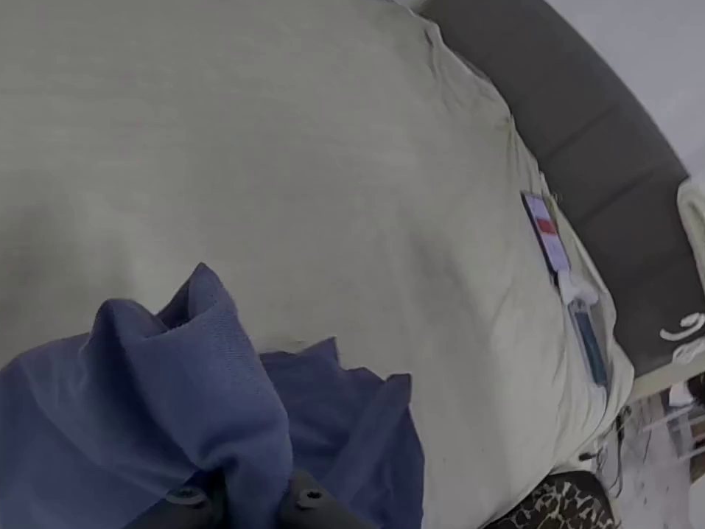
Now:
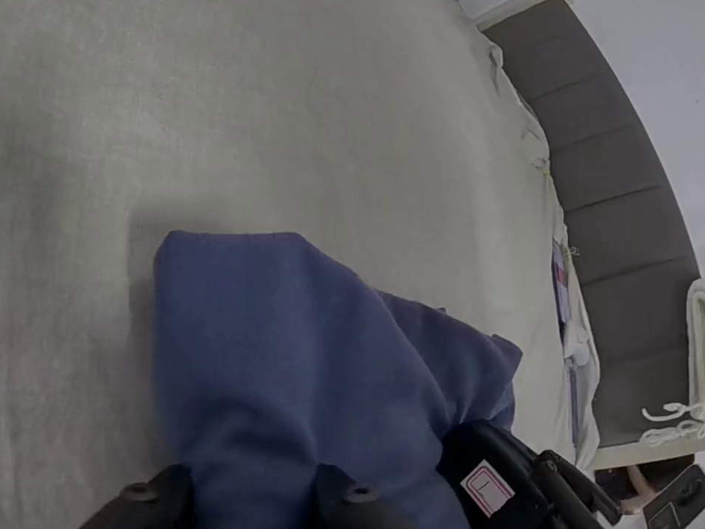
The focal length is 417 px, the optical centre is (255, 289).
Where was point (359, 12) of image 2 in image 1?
[224, 124]
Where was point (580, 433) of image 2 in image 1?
[605, 372]
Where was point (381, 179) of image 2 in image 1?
[247, 268]
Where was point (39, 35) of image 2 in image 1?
[6, 300]
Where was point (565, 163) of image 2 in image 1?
[528, 112]
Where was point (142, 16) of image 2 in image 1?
[51, 258]
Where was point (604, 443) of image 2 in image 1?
[639, 372]
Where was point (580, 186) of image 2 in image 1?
[548, 129]
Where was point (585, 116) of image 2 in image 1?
[533, 58]
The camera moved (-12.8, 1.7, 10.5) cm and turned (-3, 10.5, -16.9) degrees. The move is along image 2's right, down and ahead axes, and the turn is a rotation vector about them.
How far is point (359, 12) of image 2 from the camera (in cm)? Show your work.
Match in image 1: (224, 124)
Lens distortion: too large to triangulate
Depth: about 26.8 cm
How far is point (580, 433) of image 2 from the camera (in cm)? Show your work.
Match in image 1: (605, 372)
Lens distortion: too large to triangulate
Depth: about 55.8 cm
